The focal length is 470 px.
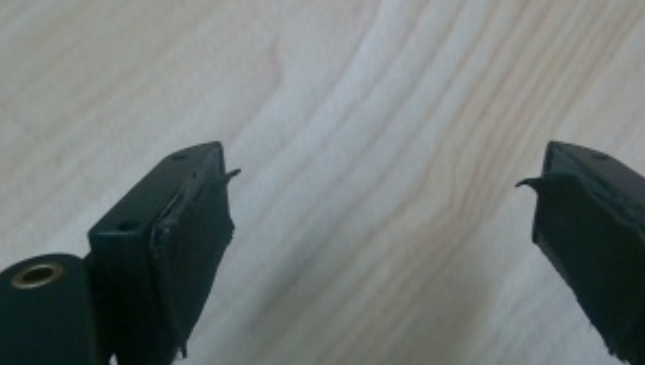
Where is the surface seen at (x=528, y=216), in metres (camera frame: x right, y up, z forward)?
(0.059, -0.010, 0.131)

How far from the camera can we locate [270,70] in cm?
15.4

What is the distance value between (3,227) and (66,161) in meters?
0.03

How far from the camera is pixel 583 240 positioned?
0.272ft

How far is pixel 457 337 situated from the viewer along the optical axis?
0.12m

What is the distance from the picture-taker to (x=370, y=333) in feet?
0.40

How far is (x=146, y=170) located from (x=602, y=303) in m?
0.12

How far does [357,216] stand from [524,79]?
70mm

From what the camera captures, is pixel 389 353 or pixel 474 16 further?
pixel 474 16

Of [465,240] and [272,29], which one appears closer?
[465,240]

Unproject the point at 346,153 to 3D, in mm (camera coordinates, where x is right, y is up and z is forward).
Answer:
(7, 9, 141)

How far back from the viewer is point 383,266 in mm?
128

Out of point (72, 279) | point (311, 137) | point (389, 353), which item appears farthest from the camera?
point (311, 137)

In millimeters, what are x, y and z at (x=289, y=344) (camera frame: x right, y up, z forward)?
(-8, -42, 123)

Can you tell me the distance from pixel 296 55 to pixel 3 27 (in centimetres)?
10.5

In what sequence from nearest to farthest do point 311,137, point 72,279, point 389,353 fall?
point 72,279 < point 389,353 < point 311,137

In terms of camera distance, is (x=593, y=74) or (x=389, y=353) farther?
(x=593, y=74)

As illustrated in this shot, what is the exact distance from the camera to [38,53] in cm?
16.5

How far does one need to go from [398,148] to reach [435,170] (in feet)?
0.04

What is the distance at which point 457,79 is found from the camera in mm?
148

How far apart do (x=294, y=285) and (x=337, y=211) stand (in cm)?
2.4

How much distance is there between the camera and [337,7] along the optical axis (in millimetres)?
162

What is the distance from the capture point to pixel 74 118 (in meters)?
0.15
